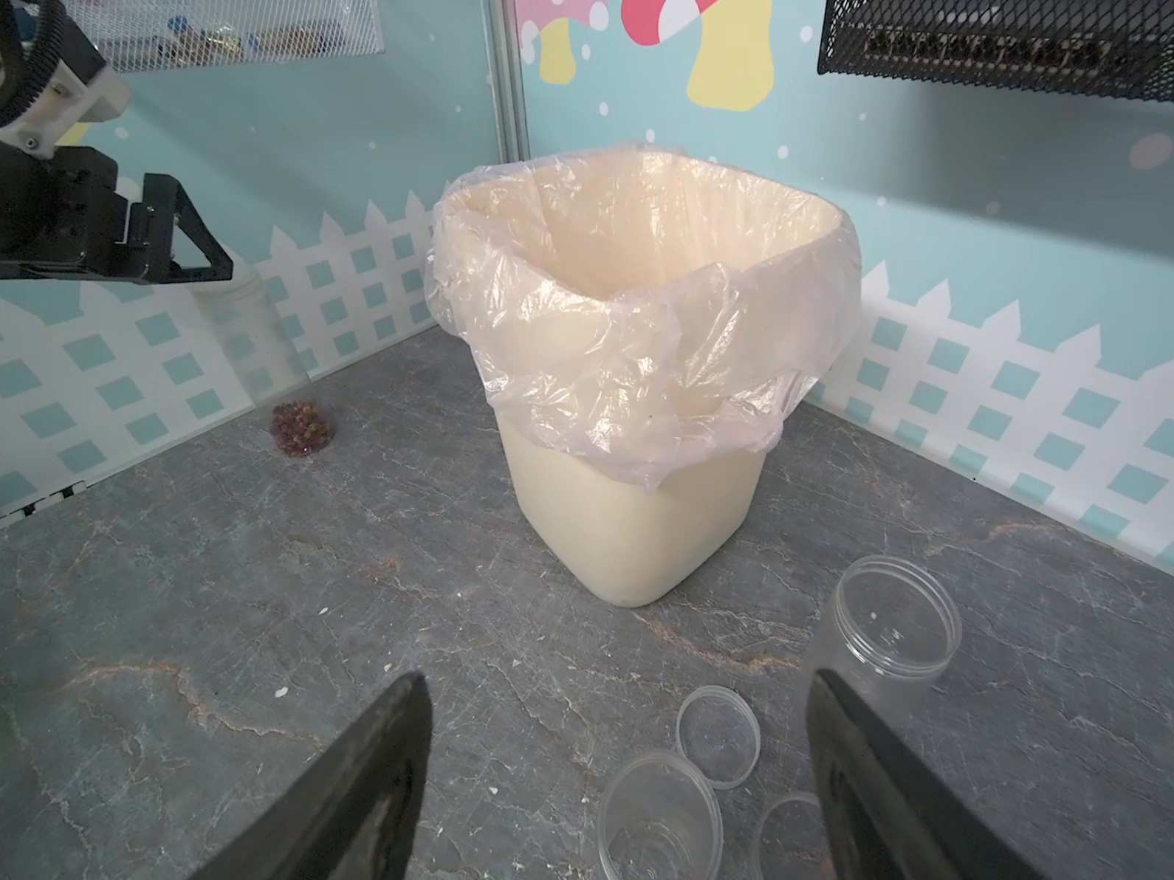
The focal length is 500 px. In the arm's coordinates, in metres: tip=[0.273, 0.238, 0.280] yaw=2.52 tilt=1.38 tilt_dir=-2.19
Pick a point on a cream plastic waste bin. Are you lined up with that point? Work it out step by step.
Cream plastic waste bin: at (636, 537)
Going straight down, the gripper lands: below the image
Offset right in the image ≈ 0.009 m
Offset up in the image ≈ 0.178 m
Image right, in the arm's axes = (cos(yaw), sin(yaw)) = (cos(2.52), sin(2.52)) = (-0.813, 0.582)
Image up, in the arm's axes = (-sin(yaw), cos(yaw)) = (-0.582, -0.813)
Move = offset right * image right + offset up * image up = 0.009 * (-0.813, 0.582) + 0.178 * (-0.582, -0.813) = (-0.111, -0.139) m
Goal = tip + move = (0.273, 0.238) + (-0.111, -0.139) = (0.162, 0.099) m
Length of the move = sqrt((-0.111)^2 + (-0.139)^2) = 0.178 m
Lined up (within 0.02 m)? 0.178 >= 0.02, so no
